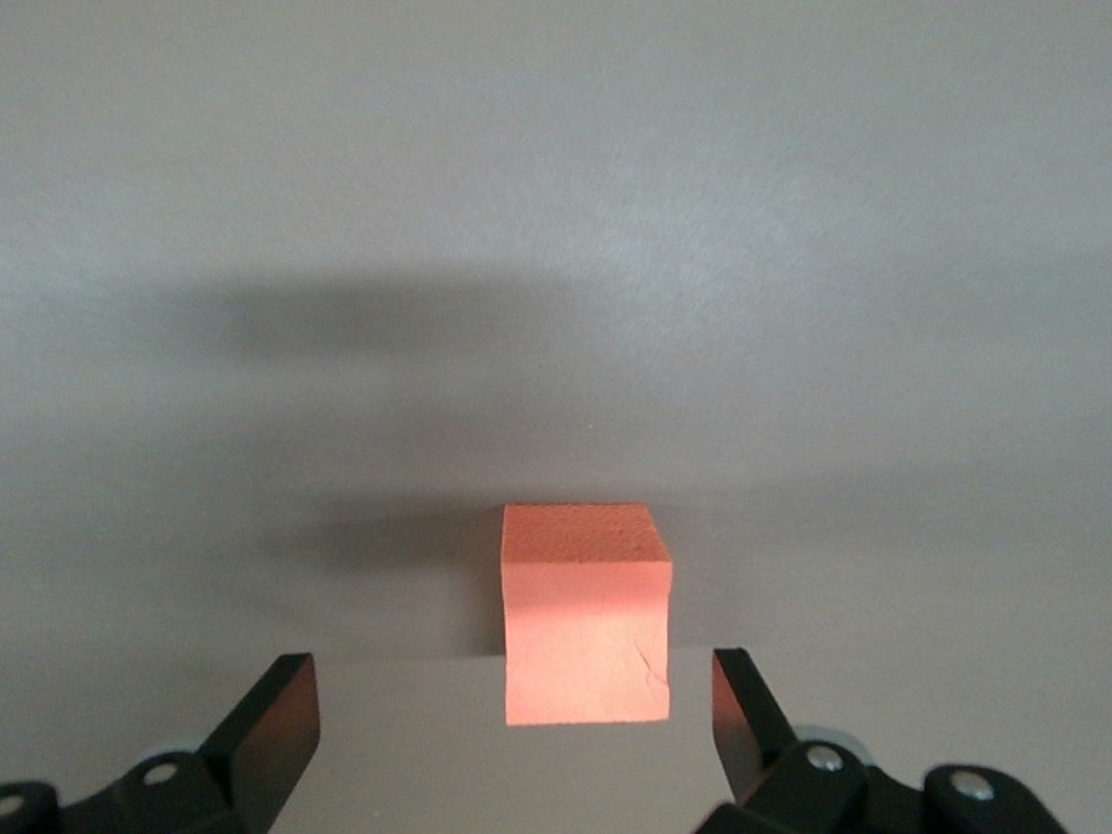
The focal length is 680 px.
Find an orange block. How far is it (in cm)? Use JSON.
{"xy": [584, 565], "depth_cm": 23.1}
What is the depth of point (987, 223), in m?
0.27
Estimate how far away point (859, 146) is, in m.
0.26
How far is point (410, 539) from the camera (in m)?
0.29
